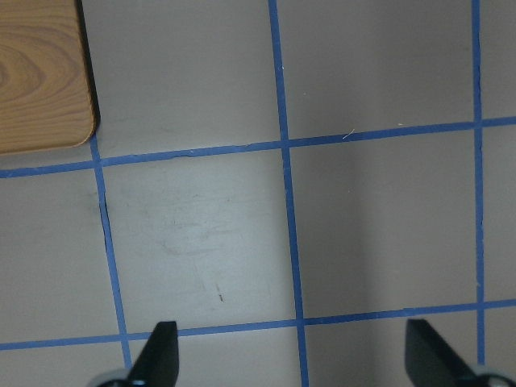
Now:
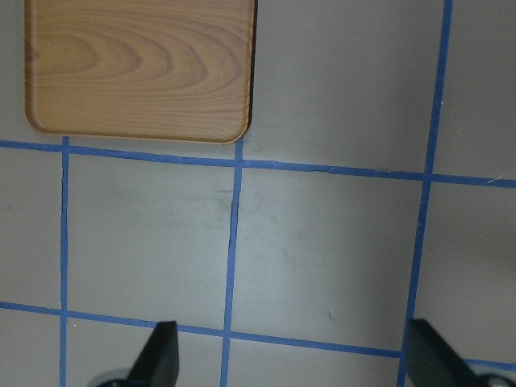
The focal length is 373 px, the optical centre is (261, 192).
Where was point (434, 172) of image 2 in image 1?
[290, 137]
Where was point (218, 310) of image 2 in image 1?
[110, 315]
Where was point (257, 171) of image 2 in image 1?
[117, 167]
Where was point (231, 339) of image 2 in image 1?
[130, 342]
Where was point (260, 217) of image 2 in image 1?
[131, 213]
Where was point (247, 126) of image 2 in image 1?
[97, 124]
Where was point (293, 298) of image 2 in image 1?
[182, 288]
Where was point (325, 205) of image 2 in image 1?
[192, 190]
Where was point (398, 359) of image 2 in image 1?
[296, 328]
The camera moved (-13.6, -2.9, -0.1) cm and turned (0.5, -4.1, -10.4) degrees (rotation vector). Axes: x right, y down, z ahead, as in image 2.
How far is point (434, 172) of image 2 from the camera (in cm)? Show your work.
Match in image 1: (290, 137)
Lens distortion: small
With the camera's turn undone = (290, 137) rotated by (-0.5, 4.1, 10.4) degrees = (326, 148)
Shift in x = 326 − 434 = -108 px
Pixels from centre = 326 − 261 = 65 px
Depth = (focal length × move right − pixels from centre × move ahead) ÷ shift = (373 × (-13.6) − 65 × (-0.1)) ÷ (-108) = (-5072.8 − (-6.5)) ÷ (-108) = -5066.3 ÷ (-108) = 46.9 cm
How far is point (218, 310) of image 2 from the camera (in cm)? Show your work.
Match in image 1: (110, 315)
Lens distortion: small
With the camera's turn undone = (110, 315) rotated by (-0.5, 4.1, 10.4) degrees = (120, 289)
Shift in x = 120 − 218 = -98 px
Pixels from centre = 120 − 261 = -141 px
Depth = (focal length × move right − pixels from centre × move ahead) ÷ shift = (373 × (-13.6) − (-141) × (-0.1)) ÷ (-98) = (-5072.8 − 14.1) ÷ (-98) = -5086.9 ÷ (-98) = 51.9 cm
